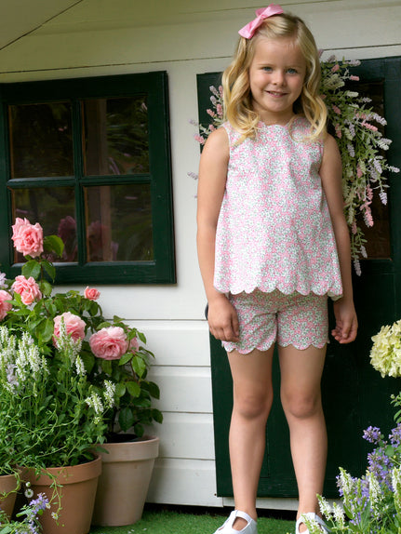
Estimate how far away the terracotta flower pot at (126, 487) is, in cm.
338.3
